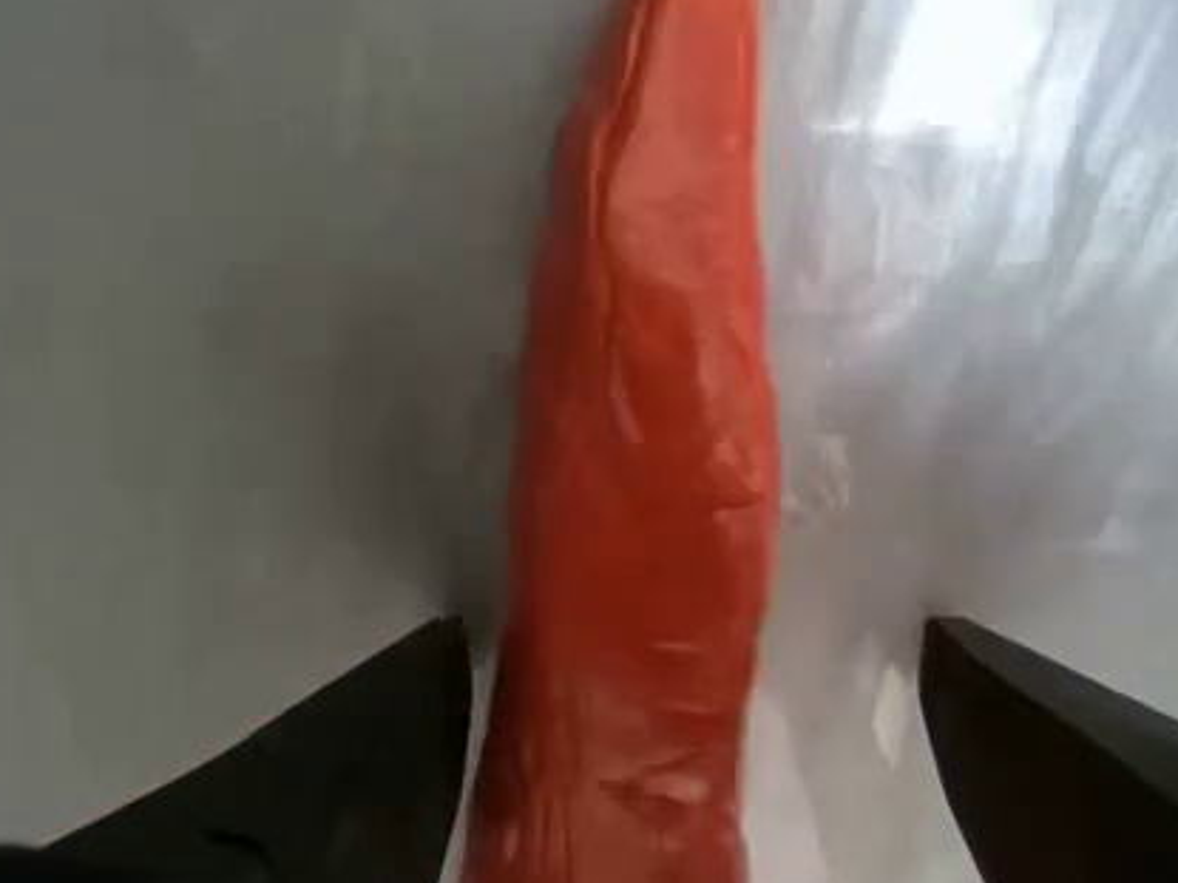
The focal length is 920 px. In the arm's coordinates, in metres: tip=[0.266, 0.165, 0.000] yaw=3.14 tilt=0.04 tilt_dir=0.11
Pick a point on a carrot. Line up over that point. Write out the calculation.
Carrot: at (642, 529)
Going straight down, the gripper lands at: (691, 660)
Gap right in the image ≈ -0.006 m
Gap up in the image ≈ 0.022 m
Image right, in the arm's axes = (cos(yaw), sin(yaw)) = (cos(3.14), sin(3.14)) = (-1.000, 0.002)
Image up, in the arm's axes = (-sin(yaw), cos(yaw)) = (-0.002, -1.000)
Move = gap right · image right + gap up · image up = -0.006 · (-1.000, 0.002) + 0.022 · (-0.002, -1.000) = (0.006, -0.022) m
Target = tip + move = (0.266, 0.165) + (0.006, -0.022) = (0.272, 0.143) m
Length of the move = √(0.006² + (-0.022)²) = 0.023 m
Already lined up (within 0.02 m)? 0.023 ≥ 0.02, so no
